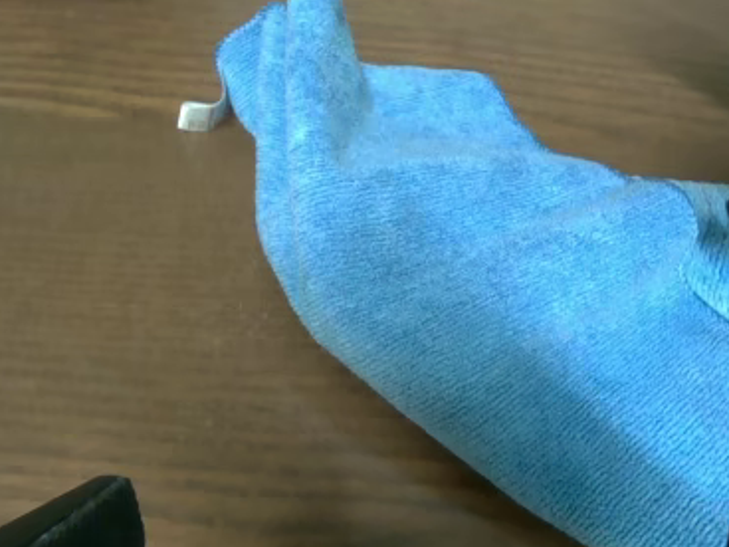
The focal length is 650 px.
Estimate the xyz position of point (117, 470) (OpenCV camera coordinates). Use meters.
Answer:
(-0.076, 0.061, 0.207)

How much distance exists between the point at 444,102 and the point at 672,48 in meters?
0.17

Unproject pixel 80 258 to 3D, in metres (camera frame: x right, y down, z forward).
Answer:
(-0.107, -0.006, 0.255)

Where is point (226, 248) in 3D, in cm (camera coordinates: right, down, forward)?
(-5.3, -1.0, 25.9)

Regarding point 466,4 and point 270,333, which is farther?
point 466,4

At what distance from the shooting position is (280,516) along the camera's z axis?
0.20 m

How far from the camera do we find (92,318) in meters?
0.24

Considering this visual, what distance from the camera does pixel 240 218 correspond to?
0.27 metres

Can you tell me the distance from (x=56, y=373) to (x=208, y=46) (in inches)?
7.29

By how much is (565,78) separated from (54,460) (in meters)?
0.28

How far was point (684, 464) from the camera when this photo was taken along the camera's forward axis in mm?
184

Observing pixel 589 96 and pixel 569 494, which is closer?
pixel 569 494

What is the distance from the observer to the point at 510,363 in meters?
0.20

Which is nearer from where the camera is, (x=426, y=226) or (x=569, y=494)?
(x=569, y=494)

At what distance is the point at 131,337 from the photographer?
235mm

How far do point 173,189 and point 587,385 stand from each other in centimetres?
18.3

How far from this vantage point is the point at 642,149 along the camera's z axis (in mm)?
298

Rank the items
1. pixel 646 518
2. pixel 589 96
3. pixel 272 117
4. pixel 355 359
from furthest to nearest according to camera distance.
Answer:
pixel 589 96 → pixel 272 117 → pixel 355 359 → pixel 646 518

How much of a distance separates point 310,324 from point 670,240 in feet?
0.43

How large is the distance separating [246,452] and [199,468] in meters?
0.01

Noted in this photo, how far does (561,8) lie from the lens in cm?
36.9

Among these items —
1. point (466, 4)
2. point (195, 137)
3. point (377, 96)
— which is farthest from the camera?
point (466, 4)

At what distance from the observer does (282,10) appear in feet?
0.86
